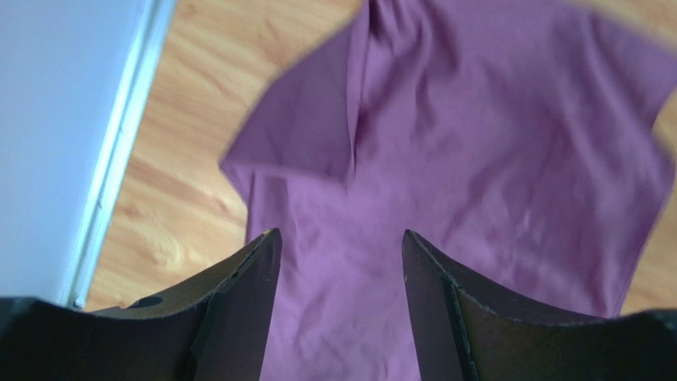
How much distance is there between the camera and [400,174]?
1.179 ft

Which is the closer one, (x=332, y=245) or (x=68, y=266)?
(x=332, y=245)

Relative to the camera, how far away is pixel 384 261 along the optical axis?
1.257 ft

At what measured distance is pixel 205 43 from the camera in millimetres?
339

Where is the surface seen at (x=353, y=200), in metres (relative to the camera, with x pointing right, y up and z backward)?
(0.011, -0.007, -0.369)

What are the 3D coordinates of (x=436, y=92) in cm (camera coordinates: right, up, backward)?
(9.2, 10.0, -33.9)

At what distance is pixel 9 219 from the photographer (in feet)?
1.09

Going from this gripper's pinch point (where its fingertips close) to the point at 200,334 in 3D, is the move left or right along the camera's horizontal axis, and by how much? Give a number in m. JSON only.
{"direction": "left", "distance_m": 0.027}

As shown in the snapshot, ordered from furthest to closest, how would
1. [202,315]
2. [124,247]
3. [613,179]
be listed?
[124,247] → [613,179] → [202,315]

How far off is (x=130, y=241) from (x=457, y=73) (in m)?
0.40

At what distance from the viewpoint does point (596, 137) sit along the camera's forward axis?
13.39 inches

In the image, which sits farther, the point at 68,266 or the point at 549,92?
the point at 68,266

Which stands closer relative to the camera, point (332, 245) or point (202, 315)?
point (202, 315)

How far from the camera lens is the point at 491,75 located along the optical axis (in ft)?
1.09

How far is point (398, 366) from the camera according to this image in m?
0.41

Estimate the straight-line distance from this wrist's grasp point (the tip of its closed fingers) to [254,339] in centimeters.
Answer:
5.8

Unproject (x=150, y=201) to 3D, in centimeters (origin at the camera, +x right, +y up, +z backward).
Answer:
(-21.5, -0.8, -38.0)

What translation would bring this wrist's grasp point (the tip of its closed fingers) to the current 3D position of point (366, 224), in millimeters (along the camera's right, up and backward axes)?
(26, -14, -225)

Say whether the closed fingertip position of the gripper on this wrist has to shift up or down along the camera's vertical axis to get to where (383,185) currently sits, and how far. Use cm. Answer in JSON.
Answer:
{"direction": "up", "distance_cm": 2.8}

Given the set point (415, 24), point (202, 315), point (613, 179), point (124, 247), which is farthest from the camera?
point (124, 247)

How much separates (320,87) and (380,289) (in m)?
0.23

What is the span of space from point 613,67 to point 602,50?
0.02 m

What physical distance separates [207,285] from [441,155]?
12.05 inches

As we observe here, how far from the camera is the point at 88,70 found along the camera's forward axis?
338mm

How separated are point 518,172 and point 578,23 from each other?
0.15 meters

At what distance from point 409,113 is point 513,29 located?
0.12 meters

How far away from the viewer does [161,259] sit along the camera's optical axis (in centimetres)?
39.7
